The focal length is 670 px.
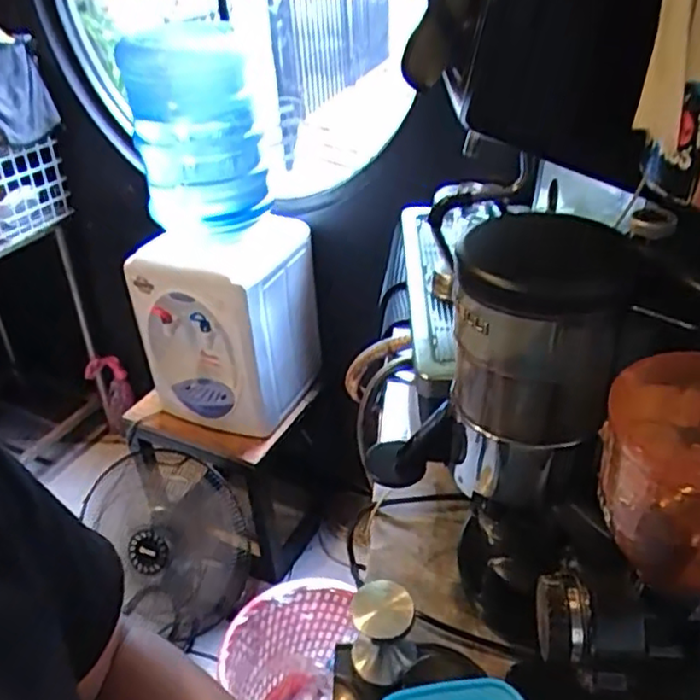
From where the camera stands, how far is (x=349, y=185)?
1478 millimetres

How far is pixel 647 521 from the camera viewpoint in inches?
14.43

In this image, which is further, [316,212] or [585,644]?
[316,212]

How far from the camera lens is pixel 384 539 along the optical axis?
72.0cm

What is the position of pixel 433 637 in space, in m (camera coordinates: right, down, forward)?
(0.076, 0.264, 0.620)

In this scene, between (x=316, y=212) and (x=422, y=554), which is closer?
(x=422, y=554)

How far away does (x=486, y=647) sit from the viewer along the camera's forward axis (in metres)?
0.60

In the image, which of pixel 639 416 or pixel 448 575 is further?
pixel 448 575

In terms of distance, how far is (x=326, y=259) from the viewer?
1.66 meters

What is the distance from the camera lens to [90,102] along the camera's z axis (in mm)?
1546

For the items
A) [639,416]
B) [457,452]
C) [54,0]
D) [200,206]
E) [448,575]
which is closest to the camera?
[639,416]

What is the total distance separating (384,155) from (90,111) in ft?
2.38

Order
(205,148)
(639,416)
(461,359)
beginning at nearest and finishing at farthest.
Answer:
(639,416)
(461,359)
(205,148)

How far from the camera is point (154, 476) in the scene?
164.5cm

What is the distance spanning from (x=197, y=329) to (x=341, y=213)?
1.388 ft

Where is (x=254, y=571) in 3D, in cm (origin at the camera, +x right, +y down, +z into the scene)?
(-25.0, 58.3, 177.5)

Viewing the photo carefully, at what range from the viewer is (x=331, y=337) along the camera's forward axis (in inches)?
69.91

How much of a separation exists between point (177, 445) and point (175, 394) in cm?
12.8

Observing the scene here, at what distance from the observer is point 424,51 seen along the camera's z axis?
0.57m

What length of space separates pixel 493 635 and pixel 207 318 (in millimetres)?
954

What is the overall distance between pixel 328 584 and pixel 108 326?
3.498 ft

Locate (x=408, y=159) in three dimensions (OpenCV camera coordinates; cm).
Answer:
(10.7, -34.8, 122.9)

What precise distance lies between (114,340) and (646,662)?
1872 mm
